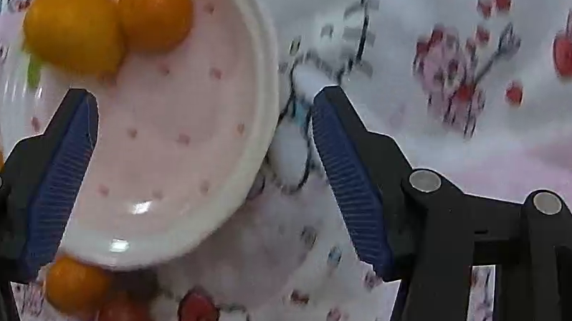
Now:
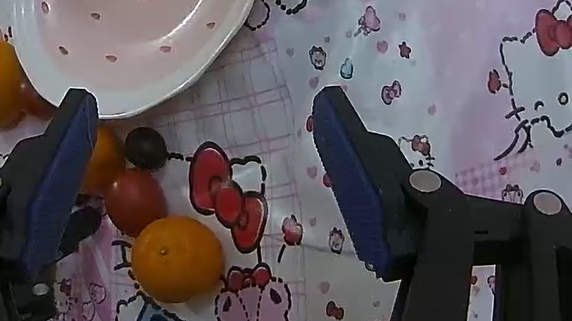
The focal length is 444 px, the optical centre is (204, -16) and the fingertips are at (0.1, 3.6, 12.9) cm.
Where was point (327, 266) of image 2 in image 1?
out of view
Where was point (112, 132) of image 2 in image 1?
[107, 272]
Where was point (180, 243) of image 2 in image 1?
out of view
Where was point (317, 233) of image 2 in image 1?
out of view
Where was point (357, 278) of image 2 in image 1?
out of view
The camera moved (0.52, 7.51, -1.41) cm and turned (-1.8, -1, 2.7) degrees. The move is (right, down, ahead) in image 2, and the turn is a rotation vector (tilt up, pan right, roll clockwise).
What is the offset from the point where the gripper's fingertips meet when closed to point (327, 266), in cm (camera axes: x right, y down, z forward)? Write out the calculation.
In image 1: out of view, so can't triangulate
Depth: about 14.9 cm
Right of the camera: about 5.0 cm
Down from the camera: about 11.5 cm
From the fingertips = (right, down, depth) - fingertips = (5.0, 11.5, 14.9) - (0.1, 3.6, 12.9) = (4.9, 7.9, 2.0) cm
Between the fingers? no
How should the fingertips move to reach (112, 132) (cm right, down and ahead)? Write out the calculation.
In image 1: (107, 272)
Lens distortion: too large to triangulate
Depth: about 23.5 cm
Right of the camera: about -5.1 cm
Down from the camera: about 8.3 cm
From the fingertips = (right, down, depth) - fingertips = (-5.1, 8.3, 23.5) - (0.1, 3.6, 12.9) = (-5.2, 4.7, 10.6) cm
Between the fingers? no
